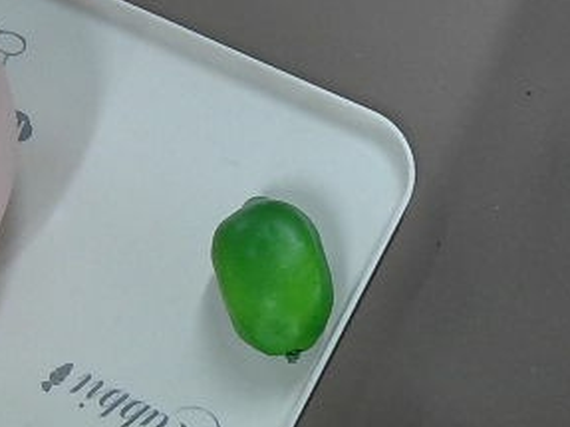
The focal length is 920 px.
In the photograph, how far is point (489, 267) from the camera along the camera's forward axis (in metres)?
0.413

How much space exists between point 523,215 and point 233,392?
6.12 inches

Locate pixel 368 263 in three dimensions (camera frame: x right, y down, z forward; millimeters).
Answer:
(38, 23, 422)

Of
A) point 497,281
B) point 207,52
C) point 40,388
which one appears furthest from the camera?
point 207,52

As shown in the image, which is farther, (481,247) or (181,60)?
(181,60)

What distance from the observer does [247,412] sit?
1.364 feet

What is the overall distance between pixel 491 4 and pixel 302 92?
10.4 cm

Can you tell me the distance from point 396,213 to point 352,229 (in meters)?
0.022

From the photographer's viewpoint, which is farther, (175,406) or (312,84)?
(312,84)

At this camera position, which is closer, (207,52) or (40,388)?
(40,388)

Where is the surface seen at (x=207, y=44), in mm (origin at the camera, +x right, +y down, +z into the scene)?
(-38, -84, 468)

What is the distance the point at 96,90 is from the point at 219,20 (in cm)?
7.1

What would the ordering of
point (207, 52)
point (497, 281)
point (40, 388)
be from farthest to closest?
point (207, 52) → point (40, 388) → point (497, 281)

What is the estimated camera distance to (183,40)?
0.473 meters

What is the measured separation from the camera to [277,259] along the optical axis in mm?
384

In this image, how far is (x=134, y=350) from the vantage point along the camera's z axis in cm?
43.5

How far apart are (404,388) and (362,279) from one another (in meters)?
0.052

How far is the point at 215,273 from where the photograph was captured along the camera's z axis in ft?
1.434

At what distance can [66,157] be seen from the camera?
470 millimetres

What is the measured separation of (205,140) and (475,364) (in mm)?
170

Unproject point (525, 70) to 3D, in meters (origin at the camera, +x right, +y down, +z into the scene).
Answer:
(0.116, -0.070, 0.437)

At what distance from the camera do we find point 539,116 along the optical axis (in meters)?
0.429

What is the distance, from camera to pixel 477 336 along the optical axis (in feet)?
1.330
